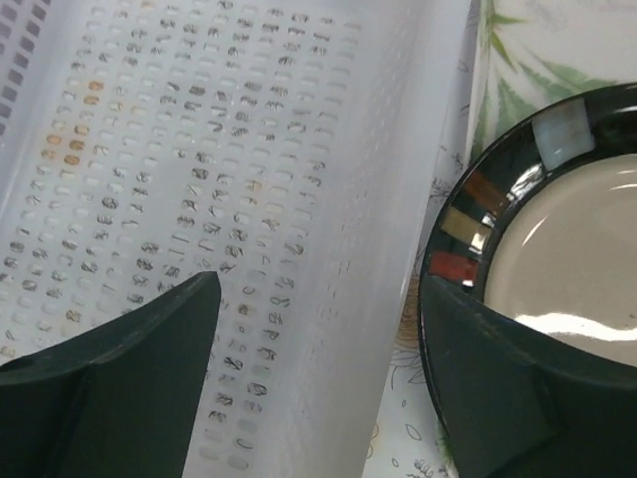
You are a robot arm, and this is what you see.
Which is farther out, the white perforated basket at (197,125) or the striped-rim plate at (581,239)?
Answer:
white perforated basket
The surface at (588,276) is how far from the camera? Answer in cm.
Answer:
22.2
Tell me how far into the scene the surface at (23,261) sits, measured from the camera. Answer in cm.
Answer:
26.2
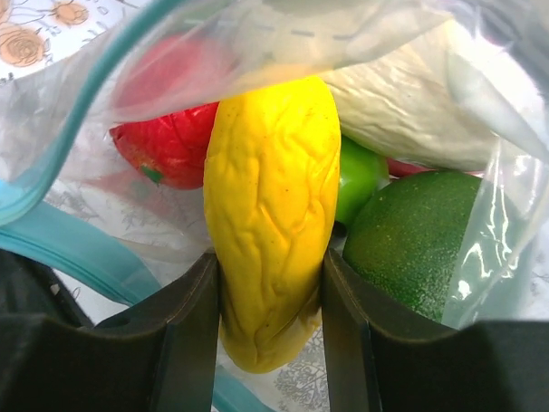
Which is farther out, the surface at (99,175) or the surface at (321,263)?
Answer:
surface at (99,175)
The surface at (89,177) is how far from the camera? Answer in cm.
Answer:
21.8
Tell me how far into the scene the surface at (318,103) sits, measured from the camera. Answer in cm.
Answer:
11.9
